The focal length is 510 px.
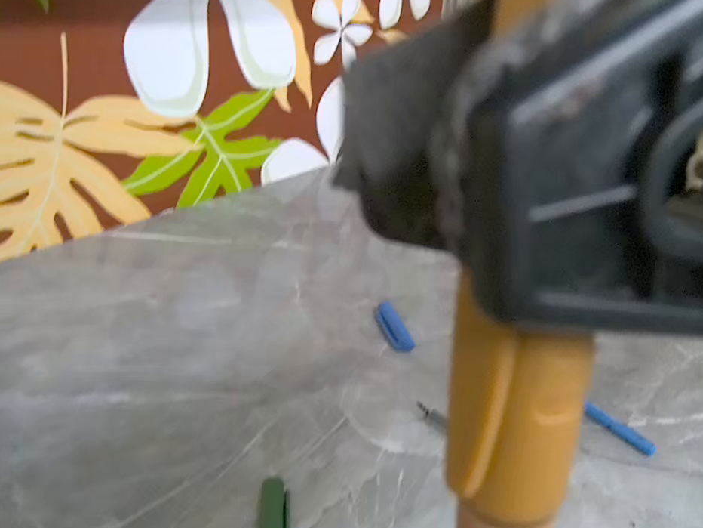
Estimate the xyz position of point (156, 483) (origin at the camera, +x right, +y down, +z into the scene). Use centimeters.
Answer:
(-11.7, 13.1, 35.2)

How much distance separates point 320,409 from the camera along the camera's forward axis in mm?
397

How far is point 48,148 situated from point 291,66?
0.846ft

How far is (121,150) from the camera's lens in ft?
1.874

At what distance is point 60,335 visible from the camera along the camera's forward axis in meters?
0.460

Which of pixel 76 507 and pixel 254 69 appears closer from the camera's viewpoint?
pixel 76 507

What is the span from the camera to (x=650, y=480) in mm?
336

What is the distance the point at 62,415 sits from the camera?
0.397 m

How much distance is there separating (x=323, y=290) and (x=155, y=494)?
22.2 cm

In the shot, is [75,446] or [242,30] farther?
[242,30]

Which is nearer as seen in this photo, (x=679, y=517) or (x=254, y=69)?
(x=679, y=517)

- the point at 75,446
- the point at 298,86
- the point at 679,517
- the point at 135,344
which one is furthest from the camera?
the point at 298,86

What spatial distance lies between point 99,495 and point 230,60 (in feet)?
1.371

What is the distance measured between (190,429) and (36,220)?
271mm

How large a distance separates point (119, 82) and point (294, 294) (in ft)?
0.780

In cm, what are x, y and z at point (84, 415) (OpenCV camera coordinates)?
(-17.4, 9.9, 39.7)

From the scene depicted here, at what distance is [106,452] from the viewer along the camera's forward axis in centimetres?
37.3

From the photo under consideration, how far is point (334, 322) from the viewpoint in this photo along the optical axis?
18.82 inches

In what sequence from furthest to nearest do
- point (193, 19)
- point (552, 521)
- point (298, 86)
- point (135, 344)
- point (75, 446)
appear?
point (298, 86)
point (193, 19)
point (135, 344)
point (75, 446)
point (552, 521)

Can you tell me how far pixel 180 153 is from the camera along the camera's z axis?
608 mm

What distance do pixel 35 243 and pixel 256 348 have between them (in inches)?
9.56

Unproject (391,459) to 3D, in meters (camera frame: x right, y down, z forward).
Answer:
(0.031, 0.131, 0.360)

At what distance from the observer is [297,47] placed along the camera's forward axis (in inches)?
25.40
